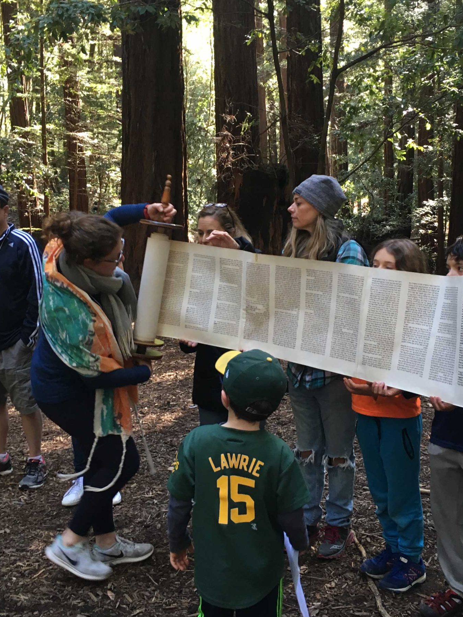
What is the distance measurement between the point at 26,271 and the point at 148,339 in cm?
146

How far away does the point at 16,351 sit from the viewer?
4431mm

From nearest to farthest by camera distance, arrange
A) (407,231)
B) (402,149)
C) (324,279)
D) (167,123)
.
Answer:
(324,279)
(167,123)
(402,149)
(407,231)

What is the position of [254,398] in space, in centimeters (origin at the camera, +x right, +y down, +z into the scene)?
(8, 31, 210)

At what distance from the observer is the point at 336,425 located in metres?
3.38

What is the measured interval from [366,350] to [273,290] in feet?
2.03

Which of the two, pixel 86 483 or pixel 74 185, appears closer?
pixel 86 483

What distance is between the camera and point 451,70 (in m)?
7.71

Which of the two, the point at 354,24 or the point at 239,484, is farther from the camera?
the point at 354,24

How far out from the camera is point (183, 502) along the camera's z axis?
2.28m

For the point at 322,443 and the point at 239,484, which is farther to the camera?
the point at 322,443

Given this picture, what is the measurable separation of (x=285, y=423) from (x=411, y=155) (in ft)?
41.0

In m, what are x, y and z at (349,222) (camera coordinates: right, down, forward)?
(2.79, -2.03, 14.00)

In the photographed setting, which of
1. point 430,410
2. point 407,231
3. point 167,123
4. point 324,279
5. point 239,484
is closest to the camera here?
point 239,484

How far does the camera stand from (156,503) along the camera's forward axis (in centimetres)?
425

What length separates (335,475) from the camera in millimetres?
3466

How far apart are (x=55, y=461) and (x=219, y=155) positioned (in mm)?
5167

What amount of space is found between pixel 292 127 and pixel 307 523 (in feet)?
23.1

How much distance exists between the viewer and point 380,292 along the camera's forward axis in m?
2.96

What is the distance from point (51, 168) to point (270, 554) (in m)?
13.8

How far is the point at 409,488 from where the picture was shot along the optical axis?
3.10m

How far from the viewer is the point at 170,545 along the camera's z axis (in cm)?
247

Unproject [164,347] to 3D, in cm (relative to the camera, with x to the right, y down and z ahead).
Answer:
(-97, 55, 868)
